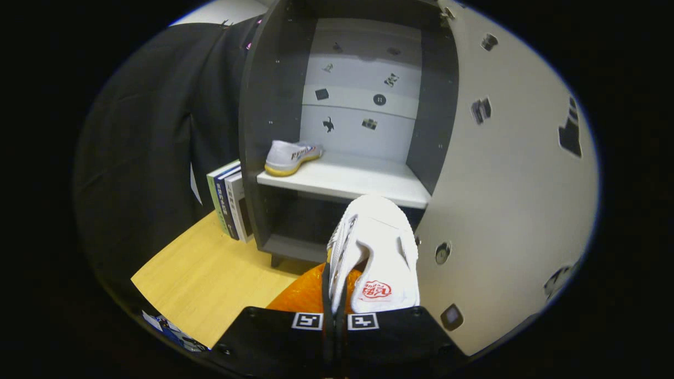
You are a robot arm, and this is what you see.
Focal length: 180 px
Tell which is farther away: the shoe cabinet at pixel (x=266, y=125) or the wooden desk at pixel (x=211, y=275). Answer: the wooden desk
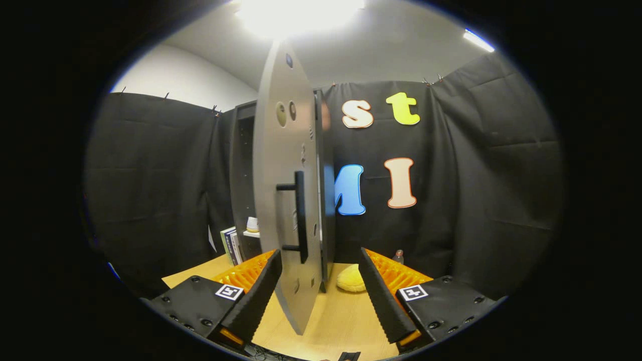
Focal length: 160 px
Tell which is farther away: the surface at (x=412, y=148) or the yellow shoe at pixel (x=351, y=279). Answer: the surface at (x=412, y=148)
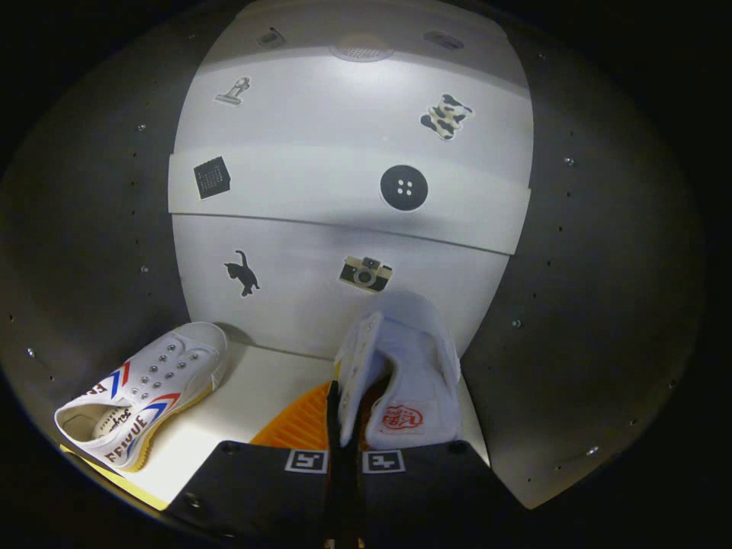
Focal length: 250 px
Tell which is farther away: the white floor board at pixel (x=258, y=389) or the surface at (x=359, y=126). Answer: the white floor board at pixel (x=258, y=389)
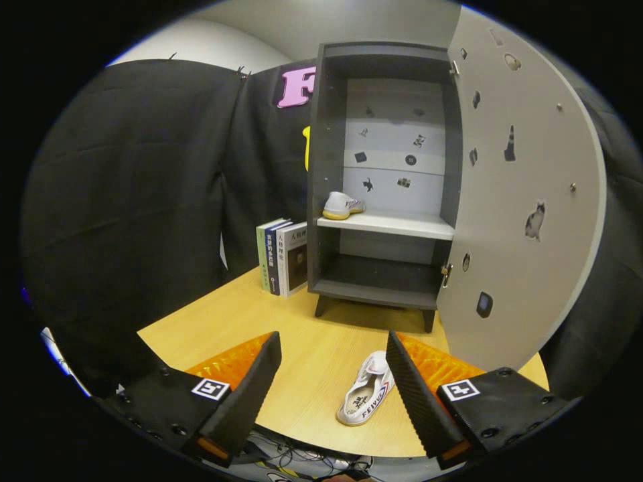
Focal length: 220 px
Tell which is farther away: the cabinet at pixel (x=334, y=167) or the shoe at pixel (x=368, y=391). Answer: the cabinet
